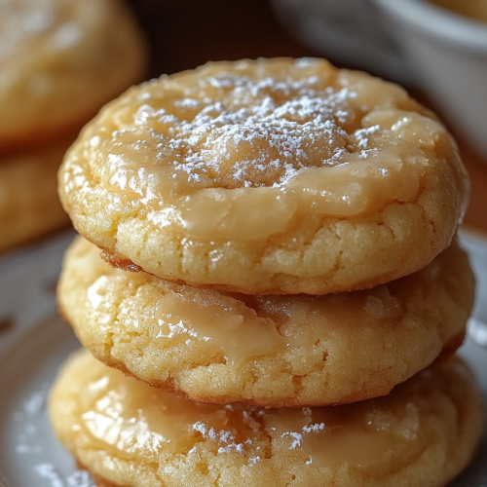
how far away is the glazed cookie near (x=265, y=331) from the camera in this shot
Roughly 0.184 metres

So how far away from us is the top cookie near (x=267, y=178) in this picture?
Roughly 0.183 metres

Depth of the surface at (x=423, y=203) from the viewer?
Roughly 0.184 metres

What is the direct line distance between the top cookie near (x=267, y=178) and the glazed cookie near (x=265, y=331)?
Roughly 0.026 metres

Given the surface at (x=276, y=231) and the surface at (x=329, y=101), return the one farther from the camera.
The surface at (x=329, y=101)

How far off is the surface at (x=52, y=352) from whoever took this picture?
Roughly 0.252 metres

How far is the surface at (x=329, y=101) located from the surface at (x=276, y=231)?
Roughly 0.043 metres

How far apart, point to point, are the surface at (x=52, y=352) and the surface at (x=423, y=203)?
Roughly 0.106 metres

